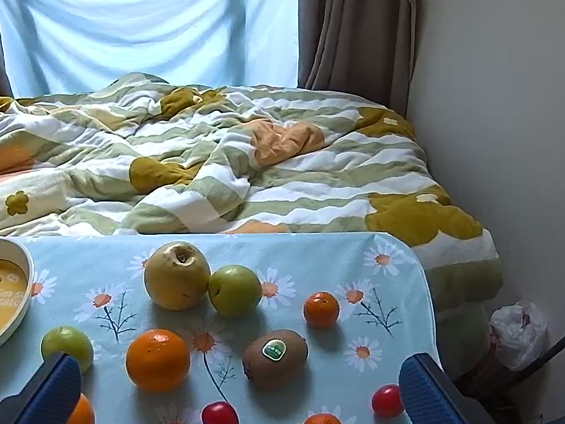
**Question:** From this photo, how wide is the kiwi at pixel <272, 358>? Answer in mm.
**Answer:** About 62 mm

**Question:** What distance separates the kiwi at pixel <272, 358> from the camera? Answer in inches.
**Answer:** About 13 in

